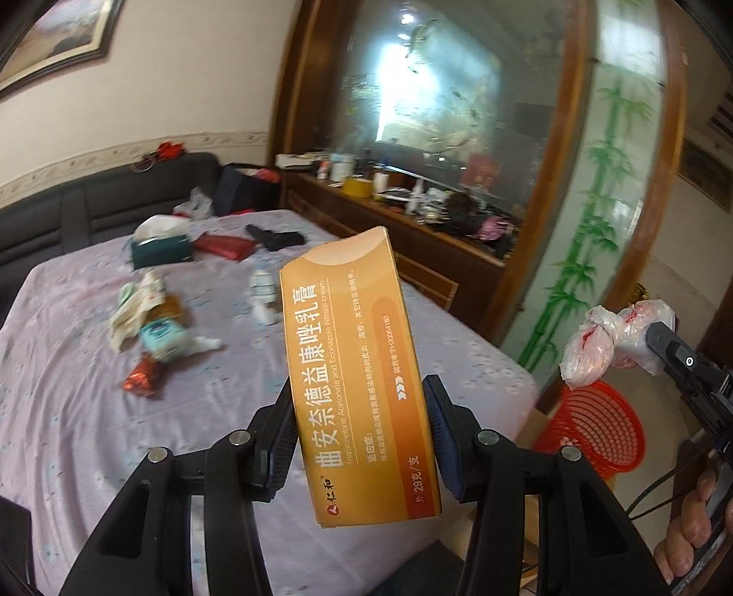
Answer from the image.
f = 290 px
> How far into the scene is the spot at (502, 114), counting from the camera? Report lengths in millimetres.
635 millimetres
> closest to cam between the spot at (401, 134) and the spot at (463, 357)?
The spot at (463, 357)
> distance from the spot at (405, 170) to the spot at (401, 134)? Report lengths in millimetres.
142 millimetres
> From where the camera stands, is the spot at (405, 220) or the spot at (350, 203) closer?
The spot at (405, 220)
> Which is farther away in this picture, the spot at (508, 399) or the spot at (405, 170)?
The spot at (405, 170)
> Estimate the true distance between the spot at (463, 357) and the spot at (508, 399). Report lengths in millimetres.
103 millimetres
